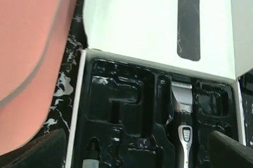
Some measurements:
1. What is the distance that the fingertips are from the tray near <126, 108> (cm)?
25.1 centimetres
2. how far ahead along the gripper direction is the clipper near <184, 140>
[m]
0.119 metres
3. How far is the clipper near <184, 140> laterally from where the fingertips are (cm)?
right: 6.9 centimetres
